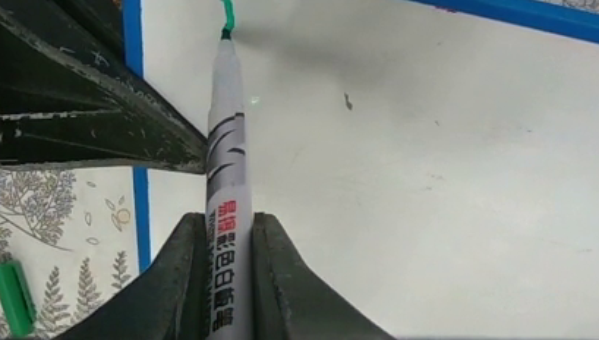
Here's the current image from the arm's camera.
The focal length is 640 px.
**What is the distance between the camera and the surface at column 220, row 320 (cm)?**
Roughly 11.0 centimetres.

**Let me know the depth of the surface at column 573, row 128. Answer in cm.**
Around 19.0 centimetres.

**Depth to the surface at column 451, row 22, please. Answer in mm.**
Depth: 178 millimetres.

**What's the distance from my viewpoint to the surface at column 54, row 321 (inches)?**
The depth is 13.0 inches.

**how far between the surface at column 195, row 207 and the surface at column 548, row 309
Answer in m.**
They're about 0.142 metres apart.

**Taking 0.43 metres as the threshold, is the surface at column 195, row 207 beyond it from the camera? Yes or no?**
No

